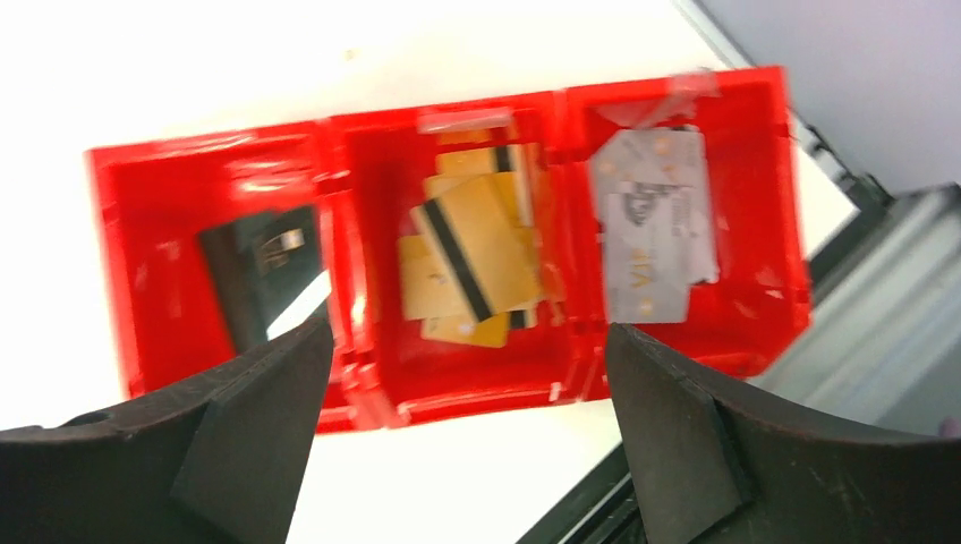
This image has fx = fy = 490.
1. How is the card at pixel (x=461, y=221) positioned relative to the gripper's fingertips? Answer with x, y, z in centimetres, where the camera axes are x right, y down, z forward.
[-0.7, -5.0, 17.0]
